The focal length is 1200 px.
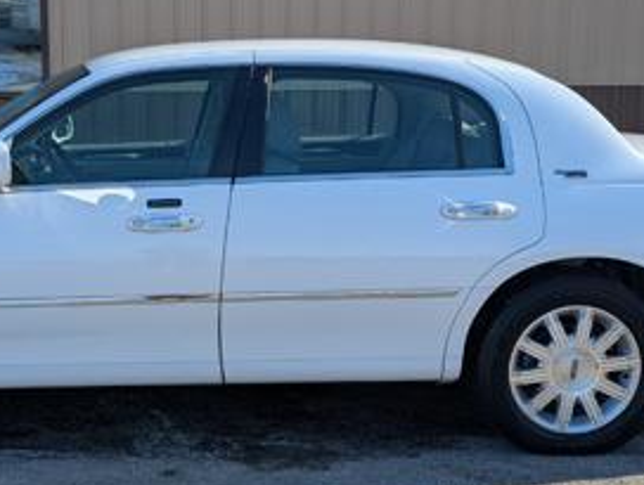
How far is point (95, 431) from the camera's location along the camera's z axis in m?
4.76

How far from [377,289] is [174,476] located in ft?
3.30

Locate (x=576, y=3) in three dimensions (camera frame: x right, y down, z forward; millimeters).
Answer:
(2159, -2051, 10611)

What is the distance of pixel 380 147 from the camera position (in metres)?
4.62

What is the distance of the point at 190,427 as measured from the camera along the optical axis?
15.9 ft

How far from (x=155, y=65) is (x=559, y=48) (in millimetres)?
6720

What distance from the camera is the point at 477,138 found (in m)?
4.63

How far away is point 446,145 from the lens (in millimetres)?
4615

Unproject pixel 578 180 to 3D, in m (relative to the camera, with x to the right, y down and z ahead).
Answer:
(0.94, -0.23, 4.60)

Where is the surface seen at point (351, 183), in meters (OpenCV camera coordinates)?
(0.11, -0.22, 4.48)

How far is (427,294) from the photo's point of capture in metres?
4.50

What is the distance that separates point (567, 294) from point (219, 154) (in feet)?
4.55

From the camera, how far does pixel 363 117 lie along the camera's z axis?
468 cm

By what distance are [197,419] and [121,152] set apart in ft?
3.81

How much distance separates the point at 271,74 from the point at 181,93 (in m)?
0.35

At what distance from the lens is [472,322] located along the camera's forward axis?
4.62 meters

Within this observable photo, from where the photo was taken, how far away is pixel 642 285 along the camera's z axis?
480cm

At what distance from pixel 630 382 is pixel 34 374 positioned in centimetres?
223
